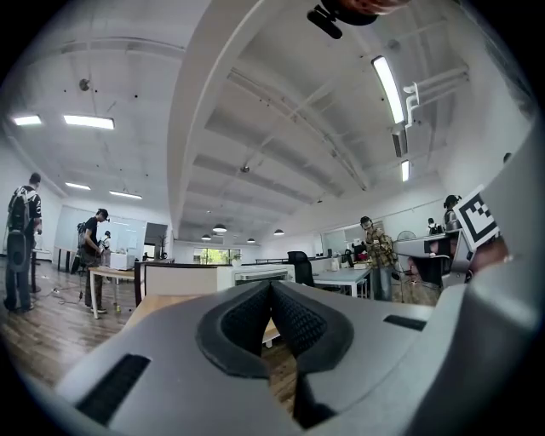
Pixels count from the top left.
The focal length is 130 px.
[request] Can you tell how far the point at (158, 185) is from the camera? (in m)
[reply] ~3.774 metres.
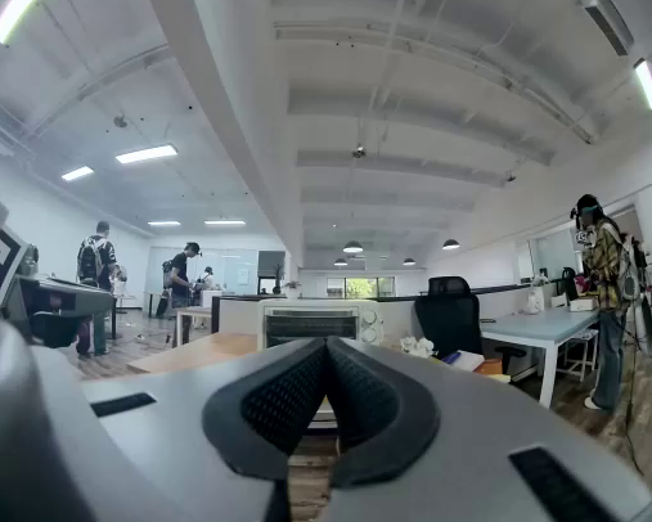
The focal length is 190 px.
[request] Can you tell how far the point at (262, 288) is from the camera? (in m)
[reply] ~5.655 metres.
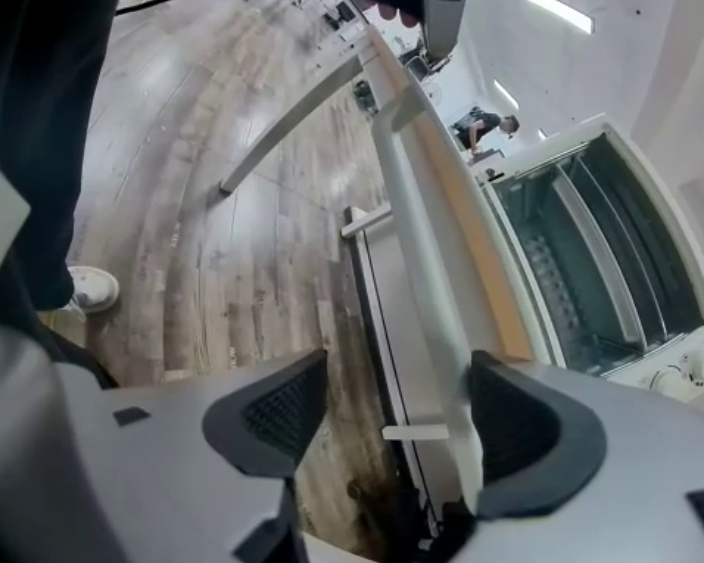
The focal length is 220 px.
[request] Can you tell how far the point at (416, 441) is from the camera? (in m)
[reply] ~1.065 metres.
